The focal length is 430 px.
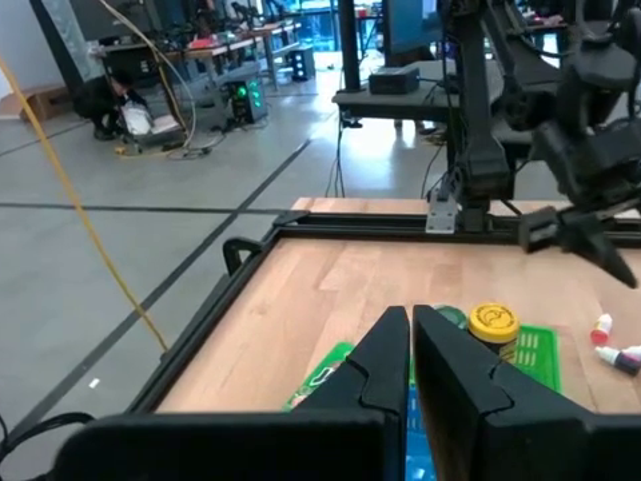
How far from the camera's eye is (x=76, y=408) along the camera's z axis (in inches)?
67.93

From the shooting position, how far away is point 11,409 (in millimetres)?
1774

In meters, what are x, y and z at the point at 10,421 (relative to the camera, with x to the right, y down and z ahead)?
(-1.154, 0.678, 1.726)

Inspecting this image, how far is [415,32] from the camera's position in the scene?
3.757 feet

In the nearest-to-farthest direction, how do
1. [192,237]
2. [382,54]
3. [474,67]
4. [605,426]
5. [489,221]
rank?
[605,426] < [474,67] < [489,221] < [382,54] < [192,237]

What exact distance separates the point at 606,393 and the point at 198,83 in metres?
5.190

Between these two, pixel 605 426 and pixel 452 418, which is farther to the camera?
pixel 452 418

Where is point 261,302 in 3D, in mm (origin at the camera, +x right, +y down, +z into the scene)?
(-89, 96, 679)

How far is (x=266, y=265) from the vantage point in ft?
2.550

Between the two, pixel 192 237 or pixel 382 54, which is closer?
pixel 382 54

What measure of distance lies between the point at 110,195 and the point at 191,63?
202.9 cm

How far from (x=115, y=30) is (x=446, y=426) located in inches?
199.62

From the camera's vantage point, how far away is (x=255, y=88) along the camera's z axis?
16.523 ft

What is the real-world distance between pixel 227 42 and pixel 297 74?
1.409 meters

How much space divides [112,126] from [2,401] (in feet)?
13.104

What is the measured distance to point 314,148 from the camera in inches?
159.77

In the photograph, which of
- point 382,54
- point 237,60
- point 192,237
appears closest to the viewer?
point 382,54

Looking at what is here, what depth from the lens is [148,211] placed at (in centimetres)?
327.7

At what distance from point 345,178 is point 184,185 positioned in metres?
1.346

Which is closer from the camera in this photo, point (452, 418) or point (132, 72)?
point (452, 418)

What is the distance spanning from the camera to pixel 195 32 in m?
4.769

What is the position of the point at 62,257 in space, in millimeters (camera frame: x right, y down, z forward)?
(-1597, 105, 2853)

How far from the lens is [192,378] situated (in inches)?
21.96
